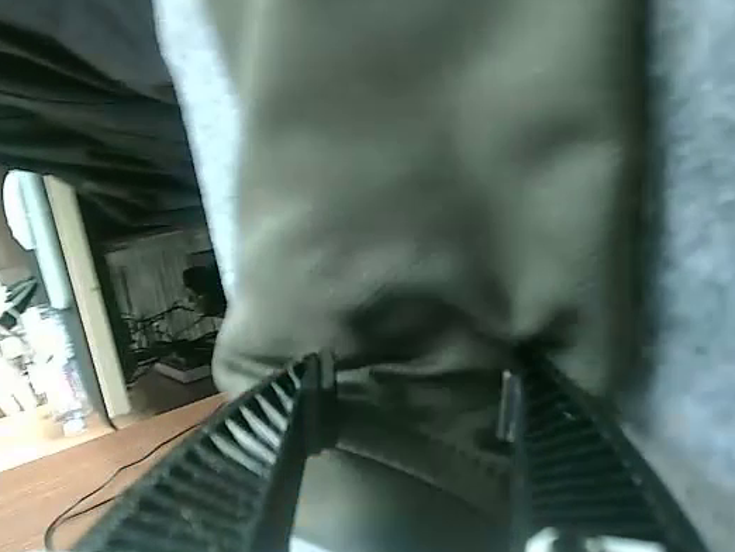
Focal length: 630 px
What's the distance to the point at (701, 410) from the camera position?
10.2 centimeters
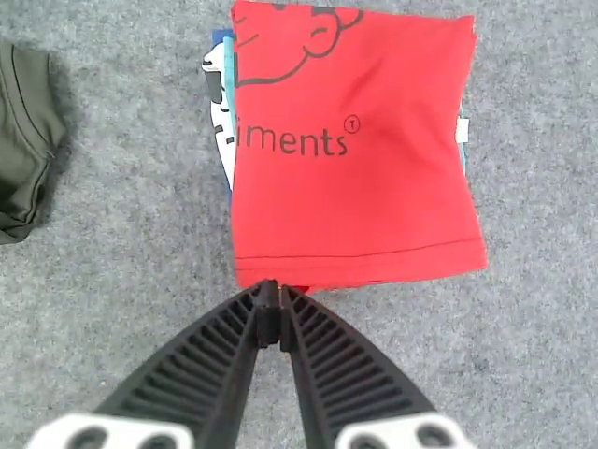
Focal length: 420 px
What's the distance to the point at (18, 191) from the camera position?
26.4 centimeters
